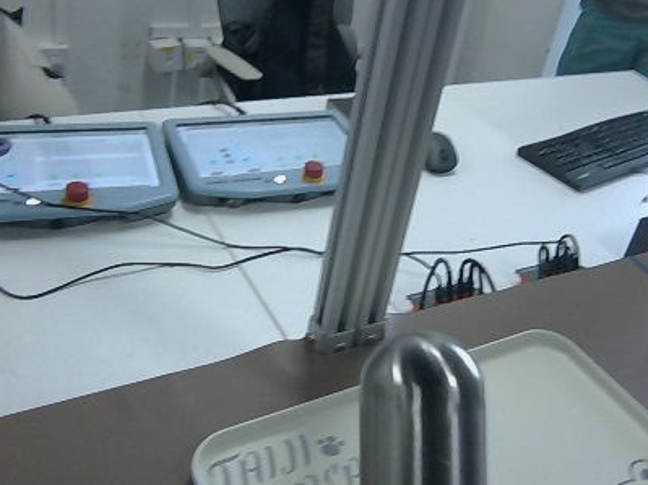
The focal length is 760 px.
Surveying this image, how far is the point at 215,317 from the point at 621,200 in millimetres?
708

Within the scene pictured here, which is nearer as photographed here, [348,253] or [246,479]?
[246,479]

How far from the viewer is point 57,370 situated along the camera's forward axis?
72.1cm

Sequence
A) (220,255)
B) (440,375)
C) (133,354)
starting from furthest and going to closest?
1. (220,255)
2. (133,354)
3. (440,375)

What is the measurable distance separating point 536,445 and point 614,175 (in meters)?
0.751

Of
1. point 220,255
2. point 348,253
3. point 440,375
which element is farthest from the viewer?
point 220,255

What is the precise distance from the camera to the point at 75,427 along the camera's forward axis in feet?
1.919

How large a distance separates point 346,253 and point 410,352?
489 millimetres

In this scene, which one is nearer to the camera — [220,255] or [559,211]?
[220,255]

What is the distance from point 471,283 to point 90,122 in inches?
23.29

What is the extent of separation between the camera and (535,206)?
113.0 centimetres

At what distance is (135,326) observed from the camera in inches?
31.29

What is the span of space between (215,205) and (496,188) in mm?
442

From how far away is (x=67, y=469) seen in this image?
55.1 centimetres

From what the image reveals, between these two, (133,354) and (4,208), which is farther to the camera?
(4,208)

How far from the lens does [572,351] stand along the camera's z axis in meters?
0.701

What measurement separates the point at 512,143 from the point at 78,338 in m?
0.839

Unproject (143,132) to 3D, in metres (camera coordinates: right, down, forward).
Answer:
(-0.259, -0.159, 1.105)

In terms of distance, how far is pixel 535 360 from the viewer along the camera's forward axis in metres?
0.691

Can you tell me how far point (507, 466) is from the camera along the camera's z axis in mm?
586

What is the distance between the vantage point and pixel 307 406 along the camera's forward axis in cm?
60.4

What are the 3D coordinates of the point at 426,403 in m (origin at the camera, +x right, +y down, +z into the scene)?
(0.016, 0.025, 0.118)

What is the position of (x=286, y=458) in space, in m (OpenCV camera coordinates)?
(-0.027, 0.159, 0.563)
